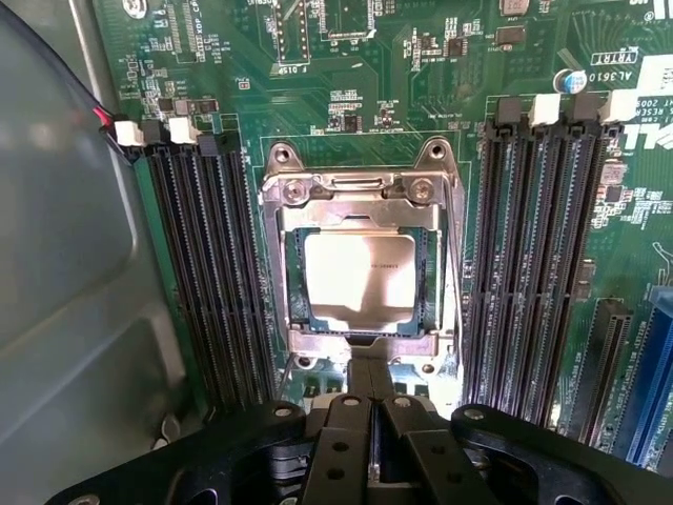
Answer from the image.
(1) Estimate depth: pixel (255, 462). Tell me briefly.
Solution: Along the camera's viewing axis, pixel (255, 462) is 9.5 cm out.
(2) What's the straight distance from pixel (595, 315) over to pixel (200, 129)? Tell me briefly.
Solution: Measured point to point, pixel (595, 315) and pixel (200, 129) are 17.0 cm apart.
(3) distance from pixel (255, 462) to pixel (558, 195)? Tell me briefly.
Solution: The Euclidean distance from pixel (255, 462) to pixel (558, 195) measures 12.7 cm.
(4) How much distance separates the camera from pixel (200, 129)? Tell me briefly.
Solution: Measured from the camera, pixel (200, 129) is 15.7 cm away.
(5) Give me the range from the camera to pixel (605, 72). Tell me briefly.
Solution: The range from the camera to pixel (605, 72) is 12.8 cm.
(6) Taking depth into account, what's the distance between pixel (104, 456) and pixel (605, 72)? Tell me briefly.
Solution: Taking depth into account, pixel (104, 456) and pixel (605, 72) are 22.5 cm apart.
